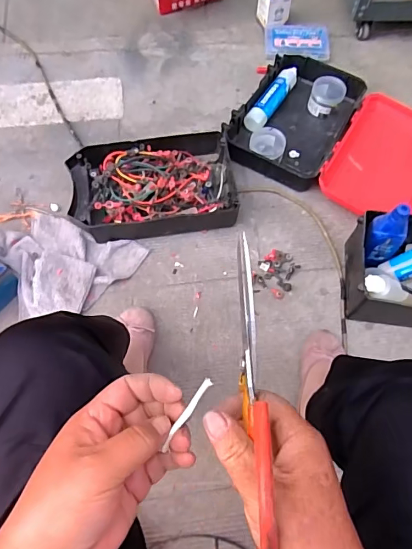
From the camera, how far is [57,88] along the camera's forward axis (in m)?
1.14

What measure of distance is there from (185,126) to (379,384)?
2.798 feet

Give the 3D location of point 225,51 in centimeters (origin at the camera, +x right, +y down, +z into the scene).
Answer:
(5.5, -62.9, 121.4)

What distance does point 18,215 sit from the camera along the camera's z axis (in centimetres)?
96.9

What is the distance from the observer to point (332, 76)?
1.11 metres

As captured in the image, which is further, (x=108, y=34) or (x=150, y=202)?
(x=108, y=34)

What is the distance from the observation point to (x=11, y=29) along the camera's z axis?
1223 millimetres

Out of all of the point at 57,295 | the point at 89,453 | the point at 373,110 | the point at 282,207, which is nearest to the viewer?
the point at 89,453

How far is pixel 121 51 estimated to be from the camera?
1213mm

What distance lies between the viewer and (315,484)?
0.26 meters

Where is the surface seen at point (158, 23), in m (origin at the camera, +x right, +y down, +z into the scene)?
(-0.139, -0.734, 1.260)

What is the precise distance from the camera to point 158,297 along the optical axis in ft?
2.97

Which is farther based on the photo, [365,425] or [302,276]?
[302,276]

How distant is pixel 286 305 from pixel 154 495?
1.439 ft

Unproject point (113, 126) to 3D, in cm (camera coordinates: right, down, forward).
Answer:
(-23.4, -37.6, 109.7)

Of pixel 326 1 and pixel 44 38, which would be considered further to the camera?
pixel 326 1

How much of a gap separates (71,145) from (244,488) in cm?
99.1

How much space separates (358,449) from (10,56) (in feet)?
4.18

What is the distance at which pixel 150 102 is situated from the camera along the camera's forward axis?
3.687ft

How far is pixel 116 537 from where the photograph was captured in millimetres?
275

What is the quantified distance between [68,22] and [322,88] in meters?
0.75

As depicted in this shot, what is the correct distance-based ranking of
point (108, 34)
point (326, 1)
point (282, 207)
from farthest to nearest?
point (326, 1)
point (108, 34)
point (282, 207)

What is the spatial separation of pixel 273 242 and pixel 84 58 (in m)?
0.76
